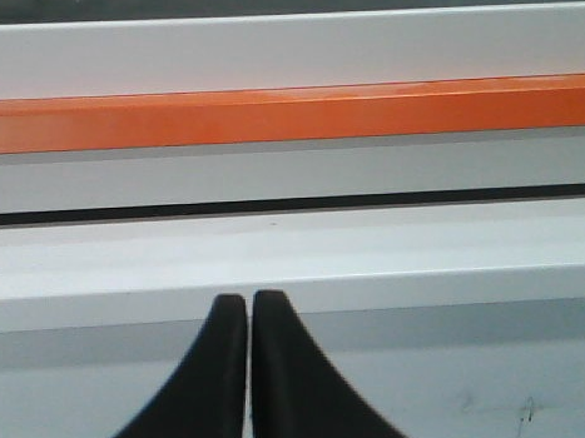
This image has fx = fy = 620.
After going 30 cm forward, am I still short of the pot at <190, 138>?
Pot not found.
